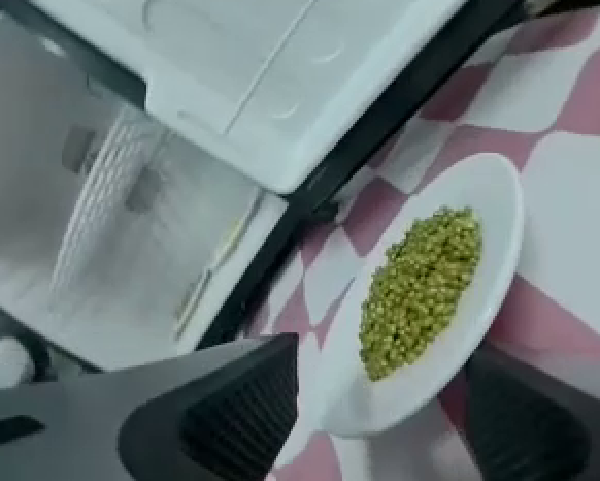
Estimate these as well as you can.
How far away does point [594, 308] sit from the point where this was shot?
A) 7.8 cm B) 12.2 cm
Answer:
A
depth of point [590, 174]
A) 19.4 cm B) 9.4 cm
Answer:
B
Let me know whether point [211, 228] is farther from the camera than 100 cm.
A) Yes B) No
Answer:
B
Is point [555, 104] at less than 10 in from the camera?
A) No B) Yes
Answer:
B
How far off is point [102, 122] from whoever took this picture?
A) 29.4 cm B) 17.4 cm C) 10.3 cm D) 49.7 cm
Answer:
D
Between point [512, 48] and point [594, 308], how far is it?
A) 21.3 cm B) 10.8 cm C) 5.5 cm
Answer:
A
